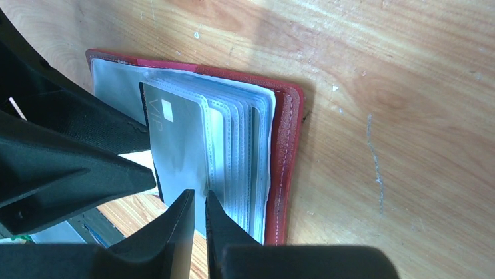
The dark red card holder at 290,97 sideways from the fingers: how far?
Estimate: 0.039 metres right.

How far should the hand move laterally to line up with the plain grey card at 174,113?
Around 0.012 metres left.

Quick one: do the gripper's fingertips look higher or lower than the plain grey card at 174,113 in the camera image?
The gripper's fingertips are lower in the camera image.

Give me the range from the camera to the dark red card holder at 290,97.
0.117 metres.

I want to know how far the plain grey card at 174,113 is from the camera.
Its depth is about 0.143 metres.

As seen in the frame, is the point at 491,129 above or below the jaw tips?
In the frame, the point at 491,129 is above the jaw tips.

